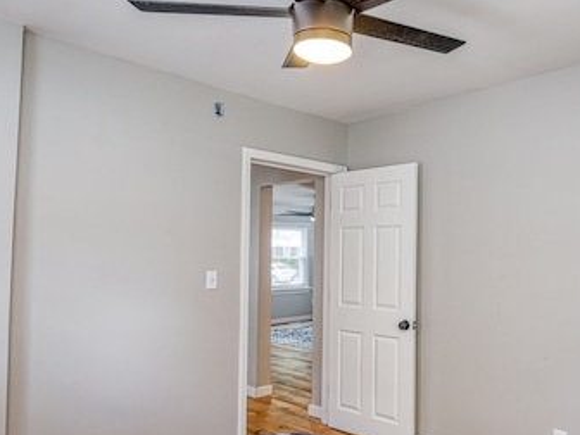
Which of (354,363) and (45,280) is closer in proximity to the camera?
(45,280)

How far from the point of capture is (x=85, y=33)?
111 inches

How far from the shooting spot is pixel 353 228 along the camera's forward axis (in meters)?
3.83

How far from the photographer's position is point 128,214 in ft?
10.0

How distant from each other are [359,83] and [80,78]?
157 cm

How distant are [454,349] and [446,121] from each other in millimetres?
1575

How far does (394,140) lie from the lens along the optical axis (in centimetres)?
371

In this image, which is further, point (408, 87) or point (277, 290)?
point (277, 290)

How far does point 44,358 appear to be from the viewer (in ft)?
8.95

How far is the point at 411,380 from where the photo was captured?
10.8ft

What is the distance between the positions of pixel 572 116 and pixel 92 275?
9.30ft

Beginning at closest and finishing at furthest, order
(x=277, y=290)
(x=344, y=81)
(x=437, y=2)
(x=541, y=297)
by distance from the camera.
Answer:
(x=437, y=2), (x=541, y=297), (x=344, y=81), (x=277, y=290)

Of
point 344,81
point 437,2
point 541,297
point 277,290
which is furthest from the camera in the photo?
point 277,290

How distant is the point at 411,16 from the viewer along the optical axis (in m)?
2.28

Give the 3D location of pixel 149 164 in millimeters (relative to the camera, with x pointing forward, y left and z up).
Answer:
(3148, 792, 296)

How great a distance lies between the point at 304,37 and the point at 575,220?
191 cm

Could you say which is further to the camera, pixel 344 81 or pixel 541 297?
pixel 344 81

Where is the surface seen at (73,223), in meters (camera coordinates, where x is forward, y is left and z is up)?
(2.88, 1.11, -0.05)

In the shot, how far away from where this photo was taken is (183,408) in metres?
3.15

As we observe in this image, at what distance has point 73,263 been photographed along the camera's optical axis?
9.37 ft

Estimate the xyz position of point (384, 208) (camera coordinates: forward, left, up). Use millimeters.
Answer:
(3599, -716, 65)

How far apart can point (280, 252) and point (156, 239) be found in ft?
23.8

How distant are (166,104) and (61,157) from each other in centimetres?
69
